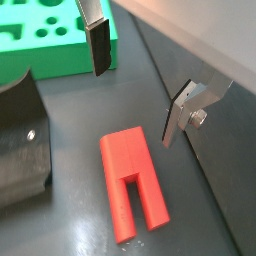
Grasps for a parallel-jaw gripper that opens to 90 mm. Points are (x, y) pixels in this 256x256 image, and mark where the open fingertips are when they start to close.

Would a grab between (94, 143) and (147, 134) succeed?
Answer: No

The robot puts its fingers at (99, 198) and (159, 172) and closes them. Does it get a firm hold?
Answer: Yes

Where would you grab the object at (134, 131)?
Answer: [[98, 192], [158, 171]]

